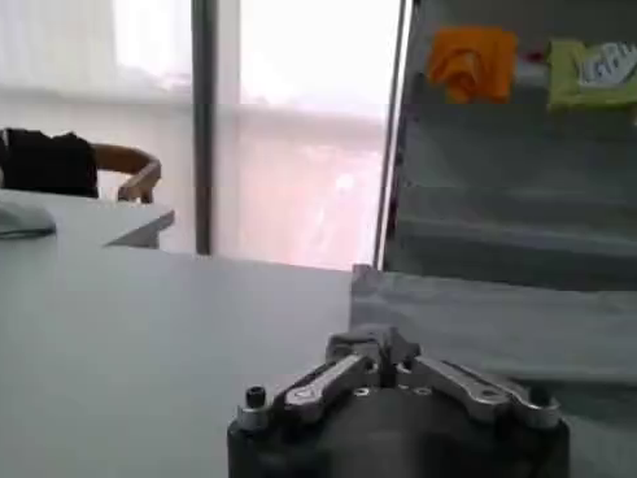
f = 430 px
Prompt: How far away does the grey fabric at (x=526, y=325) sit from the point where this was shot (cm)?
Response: 38.5 centimetres.

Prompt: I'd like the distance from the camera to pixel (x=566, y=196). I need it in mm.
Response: 1267 millimetres.

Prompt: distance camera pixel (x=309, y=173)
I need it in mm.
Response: 1576 millimetres.

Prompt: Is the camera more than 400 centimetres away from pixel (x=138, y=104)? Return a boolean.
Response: False

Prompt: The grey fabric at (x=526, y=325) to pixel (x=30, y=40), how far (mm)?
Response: 1936 millimetres.

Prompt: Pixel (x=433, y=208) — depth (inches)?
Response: 43.2 inches.

